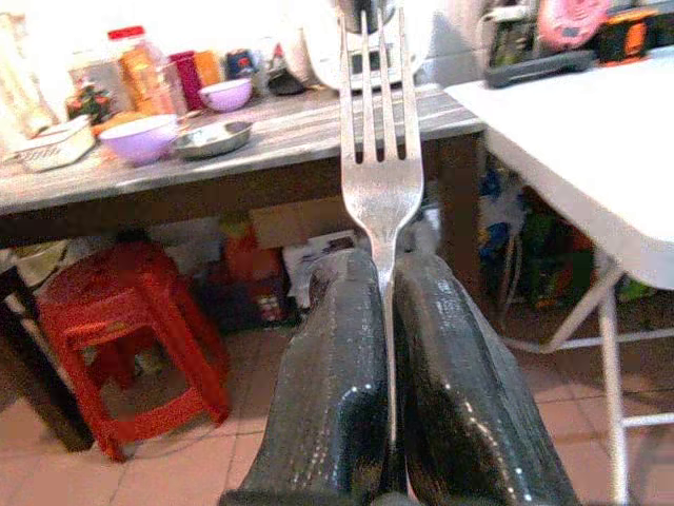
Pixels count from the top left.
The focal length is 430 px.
What's the distance to the point at column 296, row 69 from the camera position? 1182 mm
How far is the point at column 594, row 458 located from the silver fork at column 383, row 192? 1031 mm
I want the one farther from the camera, the point at column 387, row 217 or the point at column 263, row 61. The point at column 263, row 61
depth check: the point at column 276, row 42 vs the silver fork at column 383, row 192, which is farther The point at column 276, row 42
In this picture, how far from the camera is the point at column 594, row 458? 877 mm
Is the point at column 367, row 215 farther from the camera than the point at column 416, row 241, or is it the other way around? The point at column 416, row 241
how far is it the point at column 276, row 42 to the point at column 416, row 241 670 mm
I want to know how far the point at column 263, row 61 is from the point at column 387, row 217. 1230 mm
